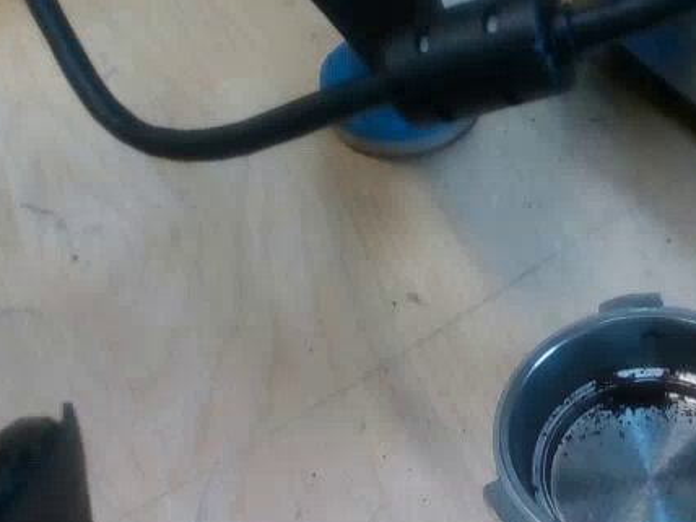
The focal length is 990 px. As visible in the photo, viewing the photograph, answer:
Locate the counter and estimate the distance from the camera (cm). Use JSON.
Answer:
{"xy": [184, 326], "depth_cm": 27.3}

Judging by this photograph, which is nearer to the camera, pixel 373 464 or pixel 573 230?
pixel 373 464

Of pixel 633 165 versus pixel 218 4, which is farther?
pixel 218 4

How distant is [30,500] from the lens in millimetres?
89

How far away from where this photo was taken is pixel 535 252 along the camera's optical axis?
26.9 cm

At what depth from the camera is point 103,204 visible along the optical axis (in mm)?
306

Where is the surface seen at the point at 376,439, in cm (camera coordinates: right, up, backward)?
(0.7, -4.4, -24.2)

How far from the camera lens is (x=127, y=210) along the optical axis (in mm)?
303

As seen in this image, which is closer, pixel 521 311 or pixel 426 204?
pixel 521 311

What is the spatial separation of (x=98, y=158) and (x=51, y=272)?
1.76 inches

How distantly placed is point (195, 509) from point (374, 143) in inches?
4.63

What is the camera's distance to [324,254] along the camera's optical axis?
0.281 meters

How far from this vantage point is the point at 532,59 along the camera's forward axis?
0.160 metres

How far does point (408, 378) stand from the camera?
251 millimetres

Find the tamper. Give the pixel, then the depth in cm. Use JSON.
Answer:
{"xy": [379, 127], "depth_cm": 29.1}

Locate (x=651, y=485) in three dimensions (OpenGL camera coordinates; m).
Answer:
(0.067, -0.050, -0.217)

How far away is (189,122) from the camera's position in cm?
32.2

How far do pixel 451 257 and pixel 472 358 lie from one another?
0.033 m

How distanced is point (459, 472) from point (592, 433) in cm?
3.3

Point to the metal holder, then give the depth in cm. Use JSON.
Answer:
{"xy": [623, 480], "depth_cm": 21.9}
